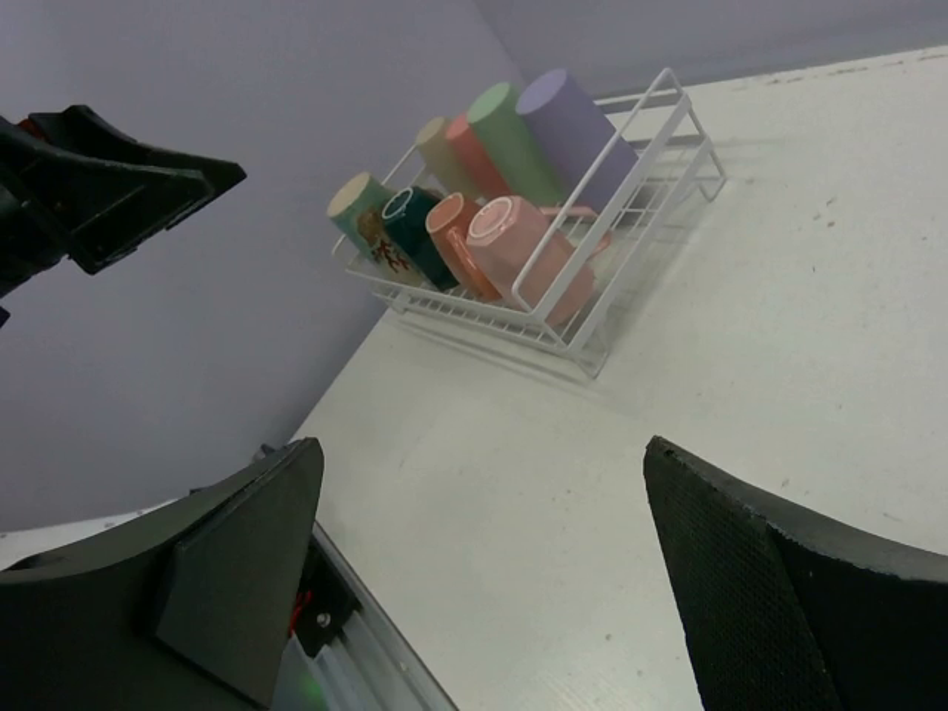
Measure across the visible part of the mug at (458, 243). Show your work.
True size: about 10.0 cm
Edge pixels: (447, 196), (470, 291)
Size in pixels = sqrt((470 - 447)^2 + (291 - 196)^2) = 98 px
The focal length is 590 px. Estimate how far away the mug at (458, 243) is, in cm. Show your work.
Depth = focal length * true size / size in pixels = 590 * 10.0 / 98 = 60.2 cm
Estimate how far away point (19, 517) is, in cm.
72.4
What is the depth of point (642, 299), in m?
0.56
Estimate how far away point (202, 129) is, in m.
0.73
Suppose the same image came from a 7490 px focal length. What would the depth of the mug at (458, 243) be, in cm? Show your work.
Depth = focal length * true size / size in pixels = 7490 * 10.0 / 98 = 764.3 cm
